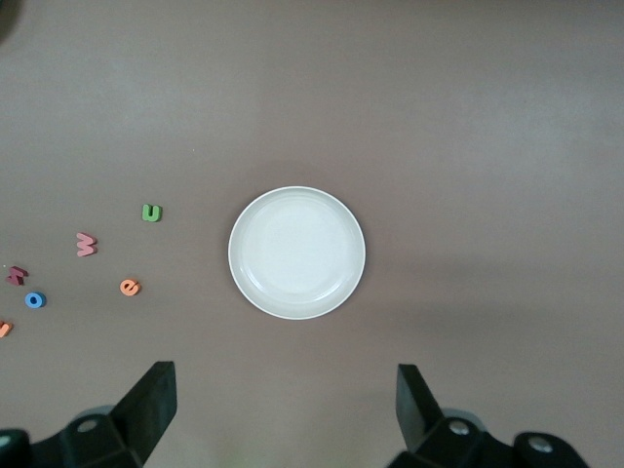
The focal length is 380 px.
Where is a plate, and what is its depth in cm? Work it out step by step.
Location: (297, 249)
Edge pixels: (249, 205), (344, 301)
Span in the image = √((344 − 249)² + (301 − 205)²) = 135 px
Real span ≈ 20.0 cm
Distance from the camera = focal length × real span / span in the image = 380 × 20.0 / 135 = 56.3 cm
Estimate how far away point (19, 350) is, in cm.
59.8
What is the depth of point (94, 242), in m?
0.56
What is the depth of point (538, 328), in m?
0.59
